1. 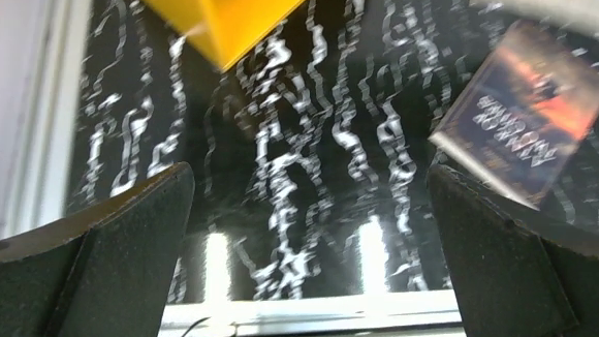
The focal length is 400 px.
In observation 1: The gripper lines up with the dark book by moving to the right.
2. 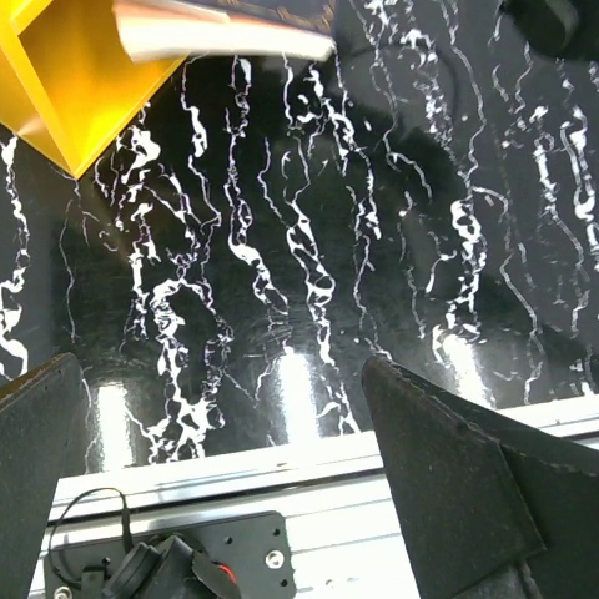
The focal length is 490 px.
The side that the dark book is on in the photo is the left.
